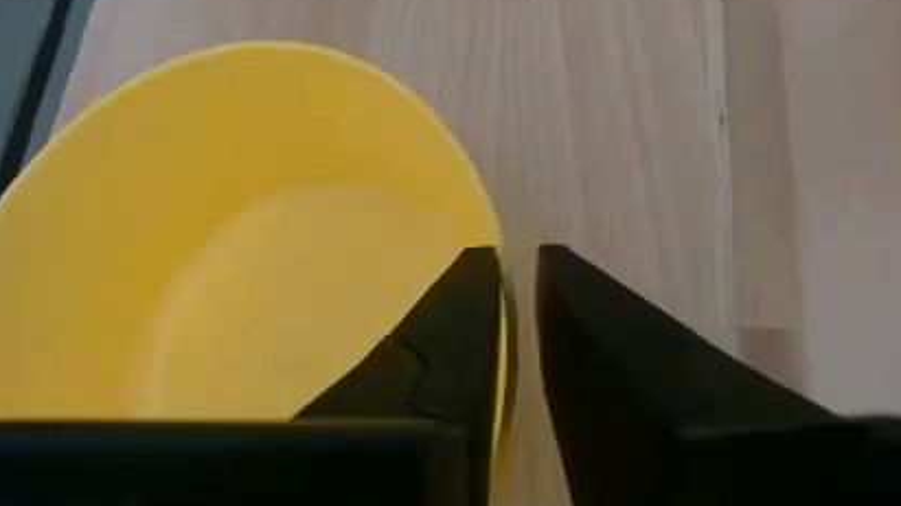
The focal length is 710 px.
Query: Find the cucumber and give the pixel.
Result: Not in the image.
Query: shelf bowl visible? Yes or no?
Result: Yes.
